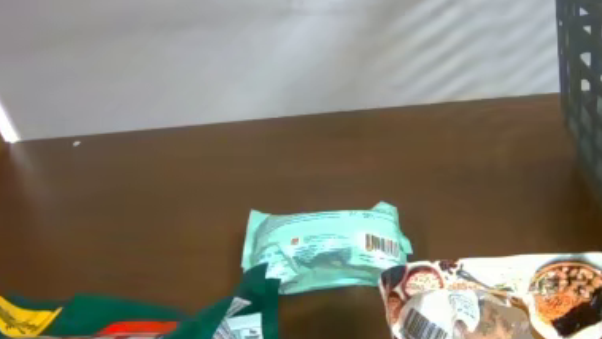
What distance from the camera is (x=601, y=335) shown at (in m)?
0.21

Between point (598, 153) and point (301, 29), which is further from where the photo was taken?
point (301, 29)

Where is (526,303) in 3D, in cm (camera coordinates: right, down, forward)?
(11.0, 6.5, 23.6)

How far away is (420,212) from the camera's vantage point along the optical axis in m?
0.41

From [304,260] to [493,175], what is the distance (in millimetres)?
198

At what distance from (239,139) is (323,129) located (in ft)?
0.32

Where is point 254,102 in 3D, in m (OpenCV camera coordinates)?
(-0.053, -0.080, 0.650)

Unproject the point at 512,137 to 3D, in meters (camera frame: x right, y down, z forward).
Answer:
(0.209, -0.032, 0.489)

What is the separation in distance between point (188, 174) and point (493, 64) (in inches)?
13.85

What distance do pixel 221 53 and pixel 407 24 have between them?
0.22m

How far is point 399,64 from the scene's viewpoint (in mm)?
584

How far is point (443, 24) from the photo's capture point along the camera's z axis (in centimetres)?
55.2

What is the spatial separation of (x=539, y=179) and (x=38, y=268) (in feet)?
1.40

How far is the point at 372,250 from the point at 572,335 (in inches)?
5.55

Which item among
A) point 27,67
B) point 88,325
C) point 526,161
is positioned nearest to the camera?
point 88,325

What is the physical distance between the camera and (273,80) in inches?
24.80

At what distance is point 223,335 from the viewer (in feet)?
0.80

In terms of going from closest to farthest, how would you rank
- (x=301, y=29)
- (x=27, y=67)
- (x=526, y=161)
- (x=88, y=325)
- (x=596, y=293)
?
(x=596, y=293) < (x=88, y=325) < (x=526, y=161) < (x=301, y=29) < (x=27, y=67)

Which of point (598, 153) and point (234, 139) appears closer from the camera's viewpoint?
point (598, 153)

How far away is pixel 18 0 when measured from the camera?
651 millimetres

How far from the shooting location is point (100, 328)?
317 mm

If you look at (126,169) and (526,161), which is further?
(126,169)

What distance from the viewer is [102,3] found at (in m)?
0.63
